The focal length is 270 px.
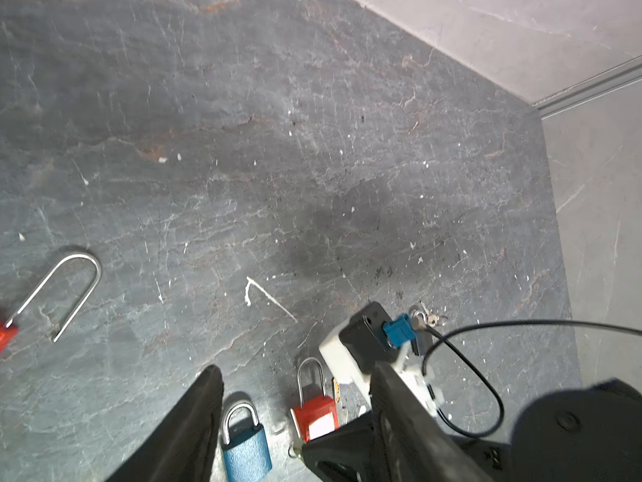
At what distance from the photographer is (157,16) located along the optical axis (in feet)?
0.765

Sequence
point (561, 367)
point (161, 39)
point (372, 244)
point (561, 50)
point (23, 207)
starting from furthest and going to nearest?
point (561, 367) → point (561, 50) → point (372, 244) → point (161, 39) → point (23, 207)

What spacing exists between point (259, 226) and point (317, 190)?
83 mm

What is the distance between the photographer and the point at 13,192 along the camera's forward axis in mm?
171

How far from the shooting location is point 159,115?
0.227 meters

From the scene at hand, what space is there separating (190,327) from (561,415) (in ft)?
0.766

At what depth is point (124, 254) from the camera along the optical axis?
205 mm

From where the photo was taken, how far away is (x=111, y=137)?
20.6 centimetres

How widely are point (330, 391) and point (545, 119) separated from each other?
86.2 cm

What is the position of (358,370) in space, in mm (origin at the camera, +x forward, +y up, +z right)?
(180, -77, 23)

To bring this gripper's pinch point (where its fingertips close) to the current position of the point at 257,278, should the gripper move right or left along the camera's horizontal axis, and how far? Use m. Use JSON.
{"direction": "left", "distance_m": 0.054}

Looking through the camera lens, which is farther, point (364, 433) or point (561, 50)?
point (561, 50)

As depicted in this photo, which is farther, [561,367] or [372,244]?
[561,367]

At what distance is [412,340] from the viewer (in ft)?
0.596

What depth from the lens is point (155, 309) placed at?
21.4 centimetres

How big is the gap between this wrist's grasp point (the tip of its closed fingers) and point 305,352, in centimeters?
20.0

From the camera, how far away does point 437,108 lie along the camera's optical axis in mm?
468

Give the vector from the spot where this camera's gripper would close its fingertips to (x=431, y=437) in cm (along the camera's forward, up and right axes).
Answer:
(-2.9, 0.4, 3.5)

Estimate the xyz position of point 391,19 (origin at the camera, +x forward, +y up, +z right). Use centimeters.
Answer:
(42.9, 33.2, 11.1)

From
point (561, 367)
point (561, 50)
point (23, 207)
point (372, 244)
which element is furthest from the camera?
point (561, 367)

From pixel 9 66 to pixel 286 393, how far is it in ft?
1.110

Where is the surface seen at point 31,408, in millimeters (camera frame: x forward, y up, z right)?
(169, -105, -194)

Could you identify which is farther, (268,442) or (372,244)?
(372,244)

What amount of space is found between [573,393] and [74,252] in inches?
11.60

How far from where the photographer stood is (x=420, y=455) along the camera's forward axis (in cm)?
6.4

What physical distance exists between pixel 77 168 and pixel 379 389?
0.251m

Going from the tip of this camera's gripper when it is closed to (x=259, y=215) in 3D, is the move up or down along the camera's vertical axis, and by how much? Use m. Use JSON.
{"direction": "up", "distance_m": 0.071}
